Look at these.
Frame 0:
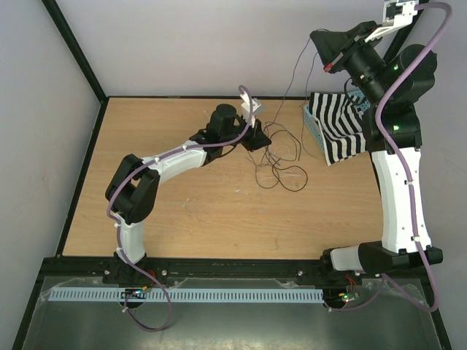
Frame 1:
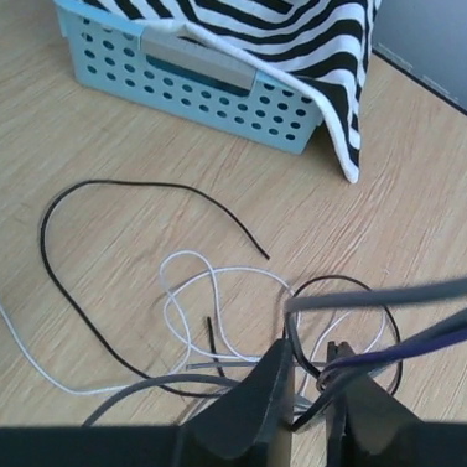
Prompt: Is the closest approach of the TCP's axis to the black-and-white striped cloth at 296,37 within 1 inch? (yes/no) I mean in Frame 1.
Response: no

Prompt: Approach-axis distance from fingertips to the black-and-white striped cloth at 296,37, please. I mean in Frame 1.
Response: 14.4 inches

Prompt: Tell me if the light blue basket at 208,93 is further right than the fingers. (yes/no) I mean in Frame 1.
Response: no

